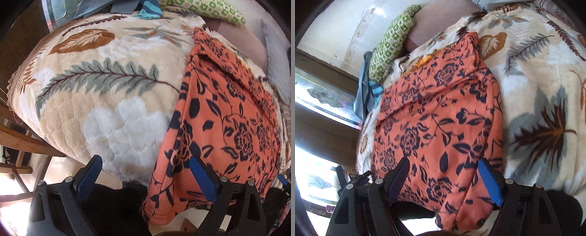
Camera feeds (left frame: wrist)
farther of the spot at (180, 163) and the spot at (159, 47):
spot at (159, 47)
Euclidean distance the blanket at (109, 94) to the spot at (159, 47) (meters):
0.13
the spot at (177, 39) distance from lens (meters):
0.22
